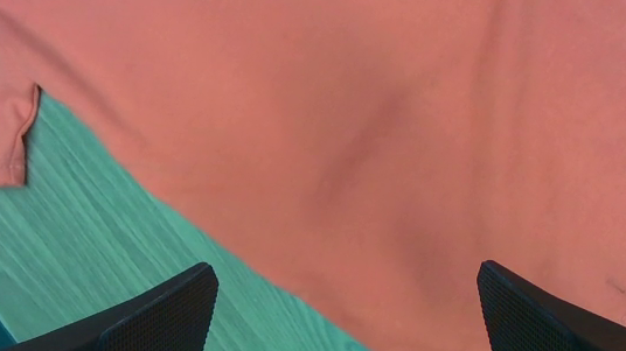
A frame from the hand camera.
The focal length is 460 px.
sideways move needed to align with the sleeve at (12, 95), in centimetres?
20.4 to the left

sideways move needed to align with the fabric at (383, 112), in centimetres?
1.8 to the right

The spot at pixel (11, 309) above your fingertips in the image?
no

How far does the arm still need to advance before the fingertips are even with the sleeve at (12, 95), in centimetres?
15.2

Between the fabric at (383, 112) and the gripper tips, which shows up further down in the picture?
the gripper tips

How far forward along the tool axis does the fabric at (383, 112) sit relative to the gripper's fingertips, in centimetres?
11.7

